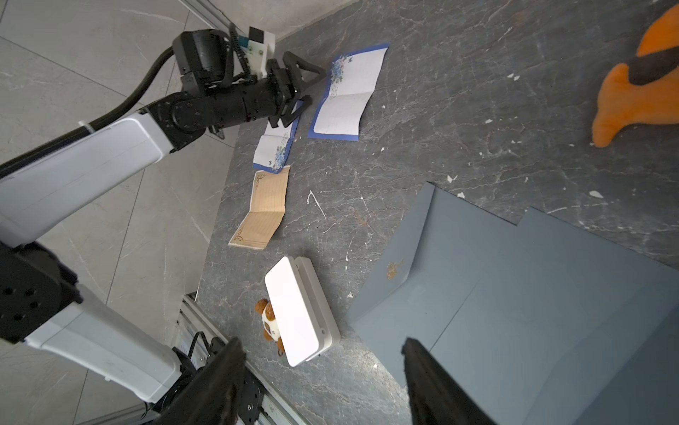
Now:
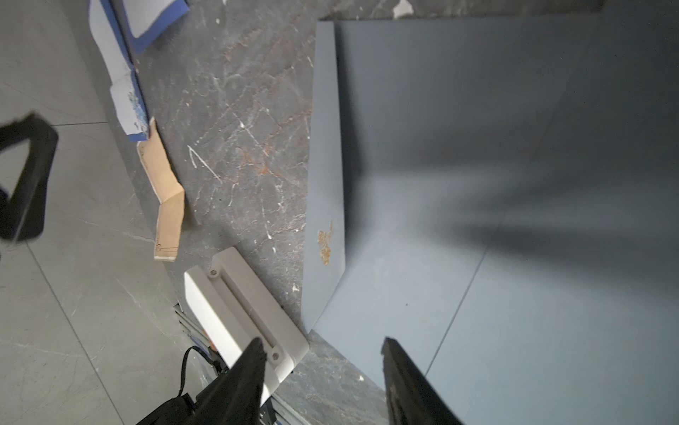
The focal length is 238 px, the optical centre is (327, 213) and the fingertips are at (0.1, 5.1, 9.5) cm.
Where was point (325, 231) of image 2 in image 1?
[395, 263]
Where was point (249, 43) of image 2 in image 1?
[387, 170]
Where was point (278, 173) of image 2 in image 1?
[373, 227]
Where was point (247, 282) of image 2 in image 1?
[314, 282]
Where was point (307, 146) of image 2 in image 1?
[399, 222]
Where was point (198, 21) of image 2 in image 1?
[360, 147]
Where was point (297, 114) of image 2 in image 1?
[399, 207]
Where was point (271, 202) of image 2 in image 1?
[359, 240]
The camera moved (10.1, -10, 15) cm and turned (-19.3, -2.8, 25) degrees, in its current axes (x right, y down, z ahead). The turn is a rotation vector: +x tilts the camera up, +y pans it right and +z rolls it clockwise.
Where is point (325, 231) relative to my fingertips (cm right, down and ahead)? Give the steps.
In image 1: (395, 263)
Lens distortion: small
Corrected for the turn = (395, 263) rotated by (19.3, 2.8, -25) degrees = (406, 148)
Disparity in y = 148 - 231 = -83 px
Pixels from centre = 148 - 213 = -65 px
Depth = (focal length * move down - pixels from centre * move ahead) / disparity = (238 * (-10) - (-65) * 15) / (-83) = (-2380 - (-975)) / (-83) = -1405 / (-83) = 16.9 cm
Right of the camera = (x - centre x) * depth / focal length = (325 - 327) * 16.9 / 238 = -0.1 cm
Down from the camera = (y - centre y) * depth / focal length = (231 - 213) * 16.9 / 238 = 1.3 cm
From the fingertips = (right, down, depth) - fingertips = (-0.1, 1.3, 16.9) - (0.1, 5.1, 9.5) = (-0.2, -3.8, 7.4) cm
Would closing now pinch that exact spot? no
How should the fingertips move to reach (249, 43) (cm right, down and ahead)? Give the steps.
In image 1: (387, 170)
Lens distortion: small
Corrected for the turn = (387, 170) rotated by (19.3, 2.8, -25) degrees = (362, 50)
Disparity in x = 362 - 249 = 113 px
Pixels from centre = 362 - 327 = 35 px
Depth = (focal length * move right - pixels from centre * move ahead) / disparity = (238 * 10.1 - 35 * 15) / 113 = (2403.8 - 525) / 113 = 1878.8 / 113 = 16.6 cm
Right of the camera: about -5.4 cm
Down from the camera: about -11.0 cm
From the fingertips = (right, down, depth) - fingertips = (-5.4, -11.0, 16.6) - (0.1, 5.1, 9.5) = (-5.5, -16.1, 7.1) cm
Would closing now pinch that exact spot? no
